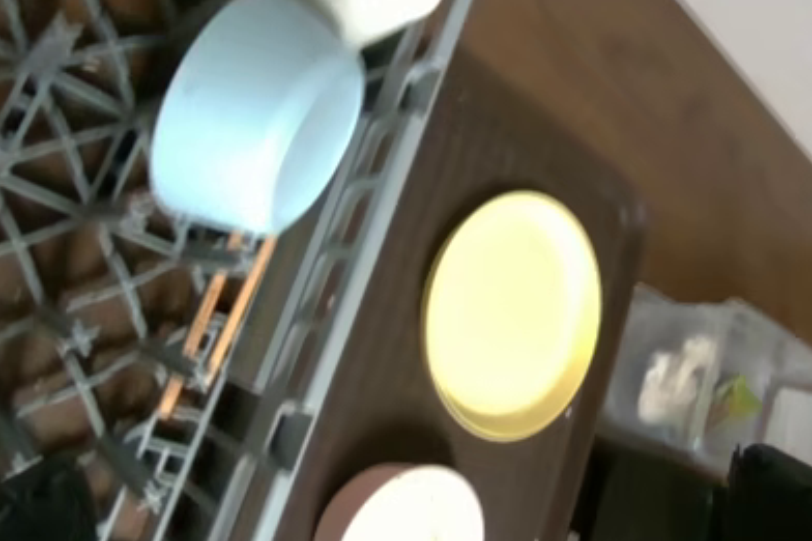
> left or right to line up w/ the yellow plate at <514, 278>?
right
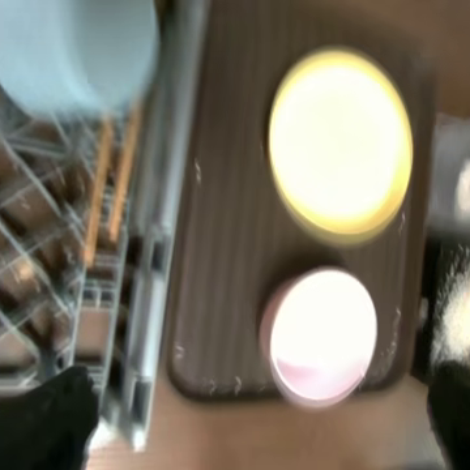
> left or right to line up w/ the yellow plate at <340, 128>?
right
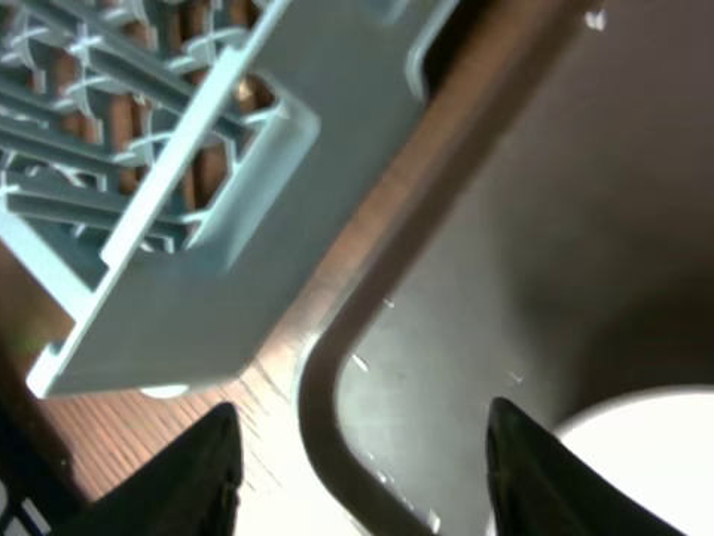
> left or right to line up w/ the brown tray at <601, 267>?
right
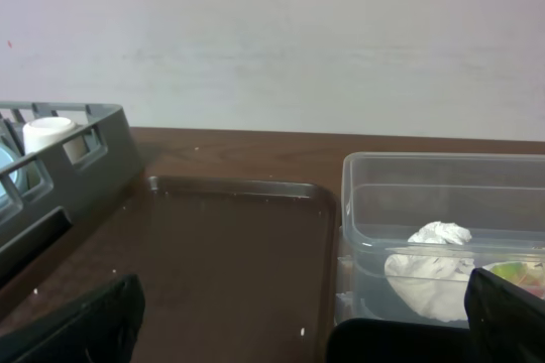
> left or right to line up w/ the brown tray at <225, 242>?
left
